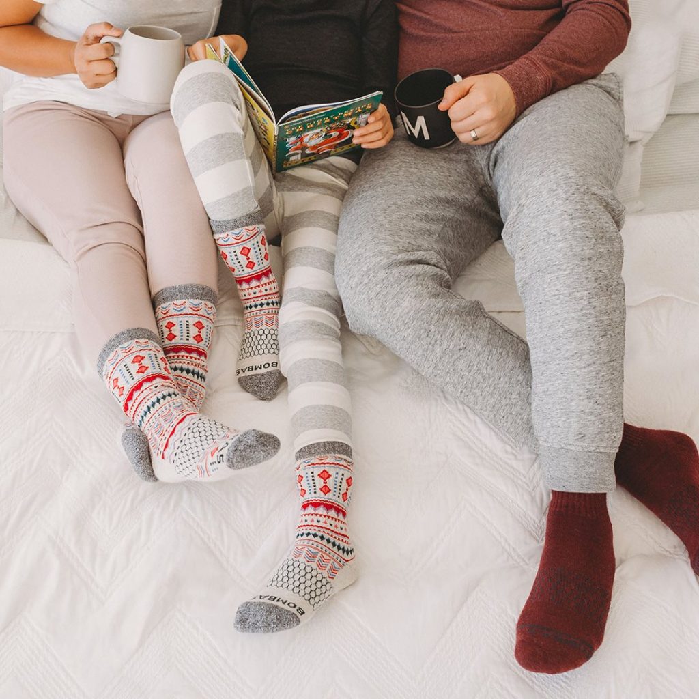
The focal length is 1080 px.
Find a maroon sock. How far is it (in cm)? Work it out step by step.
Pixel: (569, 586)
Opposite edges: (549, 672), (590, 493)
Size in the image = √((590 - 549)² + (672 - 493)²) = 184 px
Real size ≈ 19.3 cm
Depth = focal length · real size / size in the image = 1080 · 19.3 / 184 = 113.3 cm
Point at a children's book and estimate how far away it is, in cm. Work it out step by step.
Pixel: (298, 121)
Opposite edges: (206, 54), (360, 147)
Size in the image = √((360 - 206)² + (147 - 54)²) = 180 px
Real size ≈ 22.4 cm
Depth = focal length · real size / size in the image = 1080 · 22.4 / 180 = 134.4 cm
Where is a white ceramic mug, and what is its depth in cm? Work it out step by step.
Pixel: (147, 62)
Opposite edges: (147, 24), (148, 103)
Size in the image = √((148 - 147)² + (103 - 24)²) = 79 px
Real size ≈ 9.6 cm
Depth = focal length · real size / size in the image = 1080 · 9.6 / 79 = 131.2 cm
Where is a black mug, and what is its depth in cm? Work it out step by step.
Pixel: (425, 107)
Opposite edges: (421, 70), (430, 147)
Size in the image = √((430 - 421)² + (147 - 70)²) = 78 px
Real size ≈ 9.8 cm
Depth = focal length · real size / size in the image = 1080 · 9.8 / 78 = 135.7 cm
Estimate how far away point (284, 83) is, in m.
1.458
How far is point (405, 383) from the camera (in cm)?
133.4
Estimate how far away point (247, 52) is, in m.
1.484
